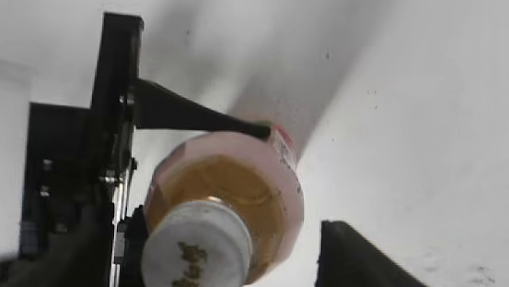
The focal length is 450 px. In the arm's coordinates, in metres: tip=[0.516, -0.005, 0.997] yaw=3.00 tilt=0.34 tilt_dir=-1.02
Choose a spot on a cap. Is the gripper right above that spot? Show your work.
Cap: at (194, 257)
Spot straight below the gripper: (212, 256)
Gap right in the image ≈ -0.005 m
Gap up in the image ≈ 0.000 m
Image right, in the arm's axes = (cos(yaw), sin(yaw)) = (cos(3.00), sin(3.00)) = (-0.990, 0.141)
Image up, in the arm's axes = (-sin(yaw), cos(yaw)) = (-0.141, -0.990)
Move = gap right · image right + gap up · image up = -0.005 · (-0.990, 0.141) + 0.000 · (-0.141, -0.990) = (0.005, -0.001) m
New position = tip + move = (0.516, -0.005) + (0.005, -0.001) = (0.521, -0.006) m
Distance to move = √(0.005² + (-0.001)²) = 0.005 m
Lined up (within 0.02 m)? 0.005 < 0.02, so yes
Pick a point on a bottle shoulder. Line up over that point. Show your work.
Bottle shoulder: at (274, 193)
Spot straight below the gripper: (212, 256)
Gap right in the image ≈ 0.013 m
Gap up in the image ≈ 0.007 m
Image right, in the arm's axes = (cos(yaw), sin(yaw)) = (cos(3.00), sin(3.00)) = (-0.990, 0.141)
Image up, in the arm's axes = (-sin(yaw), cos(yaw)) = (-0.141, -0.990)
Move = gap right · image right + gap up · image up = 0.013 · (-0.990, 0.141) + 0.007 · (-0.141, -0.990) = (-0.014, -0.005) m
New position = tip + move = (0.516, -0.005) + (-0.014, -0.005) = (0.502, -0.010) m
Distance to move = √((-0.014)² + (-0.005)²) = 0.015 m
Lined up before the move (within 0.02 m)? 0.015 < 0.02, so yes
